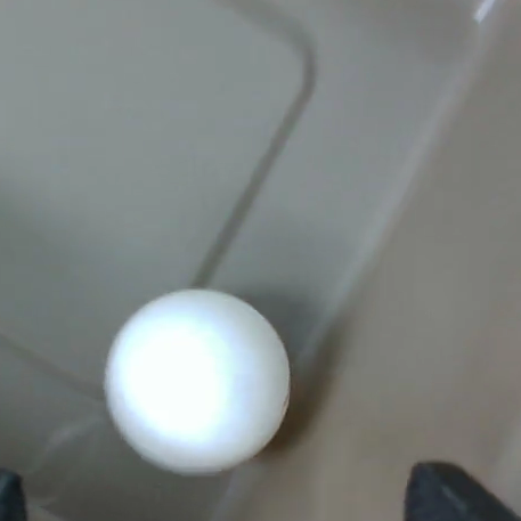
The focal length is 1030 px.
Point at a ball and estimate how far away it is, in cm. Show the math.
Pixel: (198, 373)
Edges: (105, 381), (289, 381)
Size in pixels = 289 − 105 = 184 px
Real size ≈ 3.9 cm
Depth = focal length × real size / size in pixels = 1030 × 3.9 / 184 = 21.8 cm
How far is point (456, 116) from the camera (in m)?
0.25
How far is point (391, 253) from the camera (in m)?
0.24
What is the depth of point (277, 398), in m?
0.22
